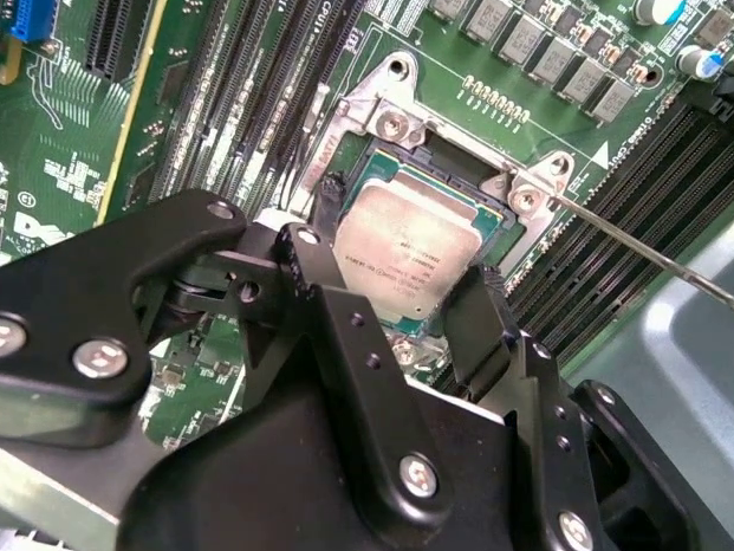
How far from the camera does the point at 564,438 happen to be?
0.289ft

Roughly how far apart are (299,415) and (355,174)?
0.276 feet

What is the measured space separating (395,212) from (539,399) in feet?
0.223

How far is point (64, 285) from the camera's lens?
68mm

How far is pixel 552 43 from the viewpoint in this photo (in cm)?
11.5

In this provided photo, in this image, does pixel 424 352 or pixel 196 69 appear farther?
pixel 424 352

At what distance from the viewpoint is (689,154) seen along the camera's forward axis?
0.135 m

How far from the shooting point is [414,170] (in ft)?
0.448

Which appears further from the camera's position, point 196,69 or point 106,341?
point 196,69

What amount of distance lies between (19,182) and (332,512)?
0.466 ft

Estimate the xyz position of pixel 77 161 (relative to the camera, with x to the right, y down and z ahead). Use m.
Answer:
(-0.086, -0.034, 0.138)

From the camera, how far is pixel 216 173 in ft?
0.452

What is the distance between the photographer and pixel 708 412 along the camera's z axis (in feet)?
0.448

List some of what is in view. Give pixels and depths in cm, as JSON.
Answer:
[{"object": "chip", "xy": [407, 258], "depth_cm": 14.8}]

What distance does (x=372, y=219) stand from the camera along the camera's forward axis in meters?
0.141

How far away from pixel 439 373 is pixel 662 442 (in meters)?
0.076

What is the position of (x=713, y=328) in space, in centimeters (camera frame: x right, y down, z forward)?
(11.1, 1.7, 14.7)

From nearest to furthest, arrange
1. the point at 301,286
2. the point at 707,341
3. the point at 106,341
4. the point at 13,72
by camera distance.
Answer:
1. the point at 106,341
2. the point at 301,286
3. the point at 13,72
4. the point at 707,341
